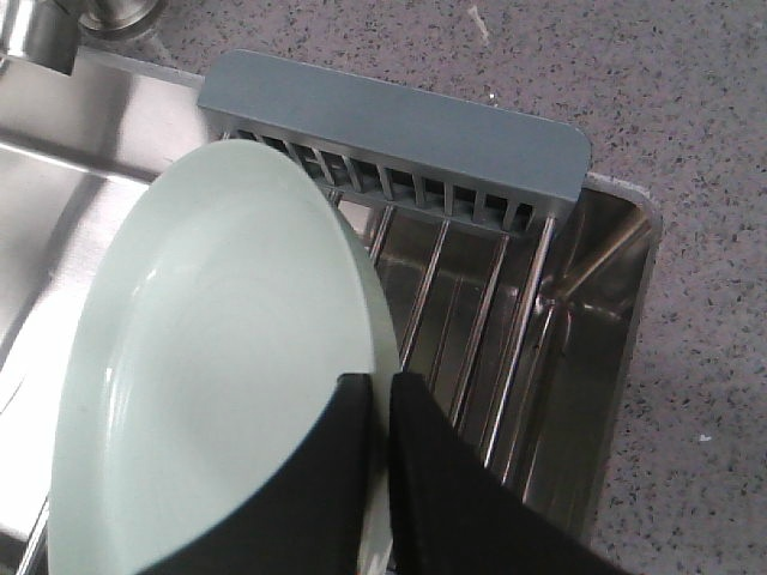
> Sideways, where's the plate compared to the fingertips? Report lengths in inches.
Left: 1.8 inches.
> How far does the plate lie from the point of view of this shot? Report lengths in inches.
About 7.2 inches.
